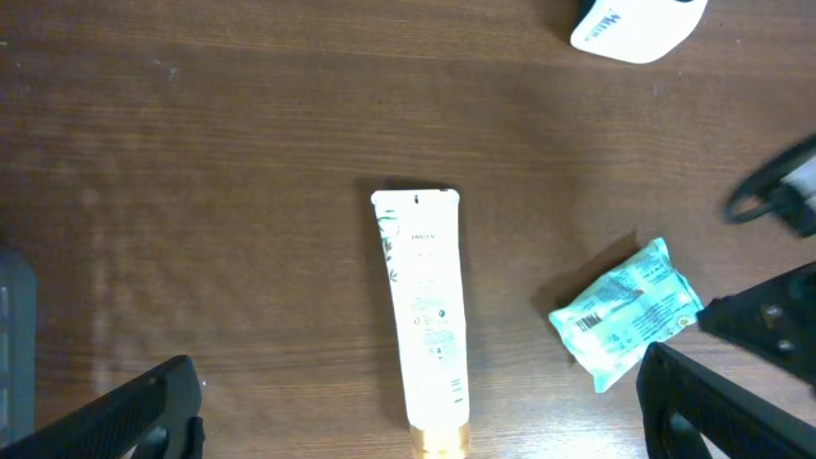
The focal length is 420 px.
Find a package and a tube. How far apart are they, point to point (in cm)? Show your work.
Package: pixel (639, 305), depth ≈ 35.4 cm
Tube: pixel (417, 212), depth ≈ 34.1 cm
Gap in the image plane ≈ 20.7 cm
Depth gap = 35.4 − 34.1 = 1.3 cm
Straight-line distance = √(gap in the image plane² + depth gap²) = √(20.7² + 1.3²) = 20.7 cm
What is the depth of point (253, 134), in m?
0.344
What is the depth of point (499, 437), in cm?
36.6
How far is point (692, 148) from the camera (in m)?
0.399
